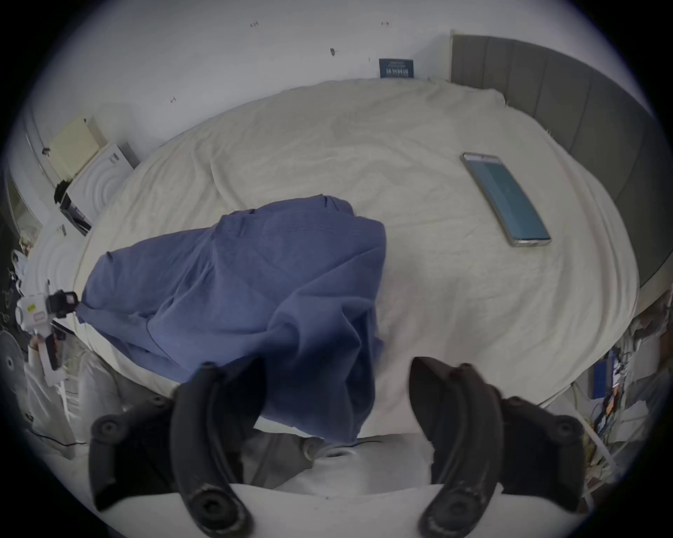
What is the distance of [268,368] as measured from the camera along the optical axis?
4.87 inches

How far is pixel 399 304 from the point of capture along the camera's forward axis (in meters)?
0.15

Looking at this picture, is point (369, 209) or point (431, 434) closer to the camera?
point (431, 434)

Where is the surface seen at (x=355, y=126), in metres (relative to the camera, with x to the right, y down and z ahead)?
(0.033, -0.248, 0.287)

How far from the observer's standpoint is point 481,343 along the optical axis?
0.12 meters

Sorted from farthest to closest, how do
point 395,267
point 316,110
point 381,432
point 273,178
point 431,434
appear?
point 316,110 > point 273,178 > point 395,267 > point 381,432 > point 431,434

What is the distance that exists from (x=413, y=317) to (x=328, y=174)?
197 millimetres

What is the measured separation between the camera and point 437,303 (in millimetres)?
144

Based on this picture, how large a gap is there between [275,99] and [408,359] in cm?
92.8

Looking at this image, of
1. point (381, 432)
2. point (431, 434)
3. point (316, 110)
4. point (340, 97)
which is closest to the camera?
point (431, 434)

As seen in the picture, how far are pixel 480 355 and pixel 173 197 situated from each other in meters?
0.52

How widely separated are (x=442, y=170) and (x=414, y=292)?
179 millimetres

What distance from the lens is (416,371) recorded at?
118 mm

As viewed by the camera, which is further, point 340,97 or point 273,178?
point 340,97

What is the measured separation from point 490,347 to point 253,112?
83.2cm

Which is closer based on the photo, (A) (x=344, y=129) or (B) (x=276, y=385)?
(B) (x=276, y=385)

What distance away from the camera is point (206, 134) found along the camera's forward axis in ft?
1.63

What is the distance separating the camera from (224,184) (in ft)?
0.89

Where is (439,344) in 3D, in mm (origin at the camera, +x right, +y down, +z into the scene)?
(77, 56, 129)

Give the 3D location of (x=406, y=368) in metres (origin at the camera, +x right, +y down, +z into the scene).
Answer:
(0.050, 0.071, 0.125)

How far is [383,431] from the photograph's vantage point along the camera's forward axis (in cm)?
11.1

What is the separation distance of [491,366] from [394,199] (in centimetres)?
18.5

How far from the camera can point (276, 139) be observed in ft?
1.05
